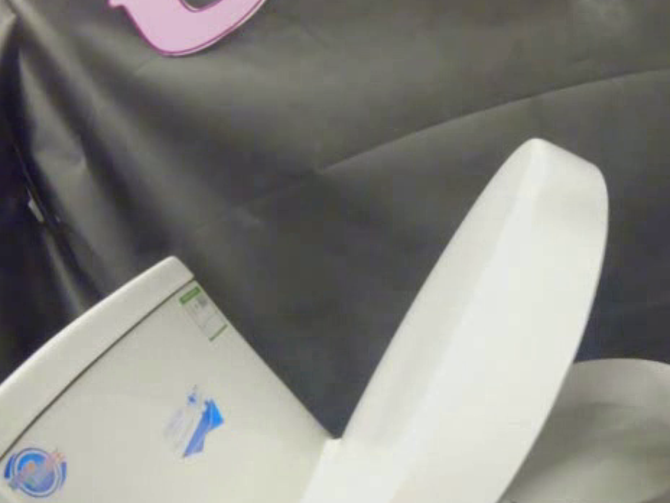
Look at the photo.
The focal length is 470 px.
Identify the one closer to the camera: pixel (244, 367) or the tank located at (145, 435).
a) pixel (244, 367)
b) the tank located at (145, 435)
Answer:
b
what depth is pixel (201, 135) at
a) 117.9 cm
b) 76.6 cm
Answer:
b
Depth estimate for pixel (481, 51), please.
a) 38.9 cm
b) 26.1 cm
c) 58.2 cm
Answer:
c
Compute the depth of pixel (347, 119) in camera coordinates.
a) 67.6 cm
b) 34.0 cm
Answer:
a
